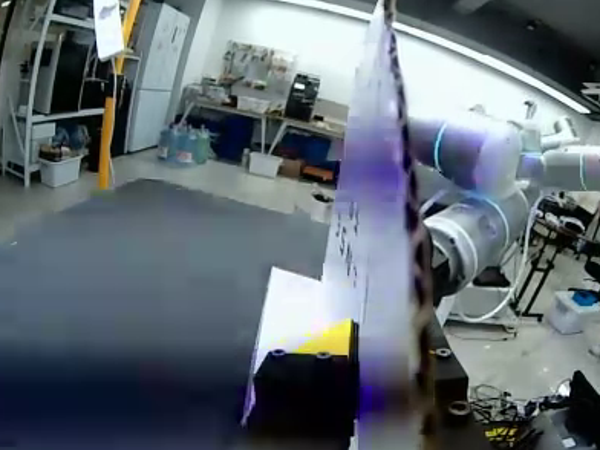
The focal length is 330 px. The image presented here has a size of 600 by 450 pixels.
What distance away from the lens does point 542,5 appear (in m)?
2.452

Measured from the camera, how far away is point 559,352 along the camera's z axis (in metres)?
1.517

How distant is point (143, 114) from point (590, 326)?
17.525 feet

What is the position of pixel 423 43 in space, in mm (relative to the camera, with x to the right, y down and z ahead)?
(1795, -2808, 4146)

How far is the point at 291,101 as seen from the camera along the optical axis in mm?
4186

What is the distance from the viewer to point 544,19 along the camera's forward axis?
9.028 feet

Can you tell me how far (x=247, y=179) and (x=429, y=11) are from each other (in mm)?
3432

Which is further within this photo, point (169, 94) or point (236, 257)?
point (169, 94)

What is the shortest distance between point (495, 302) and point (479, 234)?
5.562 ft

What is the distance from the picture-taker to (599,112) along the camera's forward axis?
3.615 meters

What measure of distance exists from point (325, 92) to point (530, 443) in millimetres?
4754

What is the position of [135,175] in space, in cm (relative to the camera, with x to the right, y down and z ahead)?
(-175.4, -48.3, 306.9)

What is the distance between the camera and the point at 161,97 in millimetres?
3928

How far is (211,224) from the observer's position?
23.90 inches

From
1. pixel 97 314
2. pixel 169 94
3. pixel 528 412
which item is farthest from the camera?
pixel 169 94

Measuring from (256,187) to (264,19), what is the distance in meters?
2.898

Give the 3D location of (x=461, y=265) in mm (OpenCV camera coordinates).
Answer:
(172, 46, 316)

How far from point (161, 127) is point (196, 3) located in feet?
6.315

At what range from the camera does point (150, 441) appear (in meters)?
0.197

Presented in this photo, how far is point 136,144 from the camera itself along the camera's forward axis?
3.702m

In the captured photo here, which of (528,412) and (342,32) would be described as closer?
(528,412)

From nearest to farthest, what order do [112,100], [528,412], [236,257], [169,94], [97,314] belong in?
[97,314], [236,257], [112,100], [528,412], [169,94]
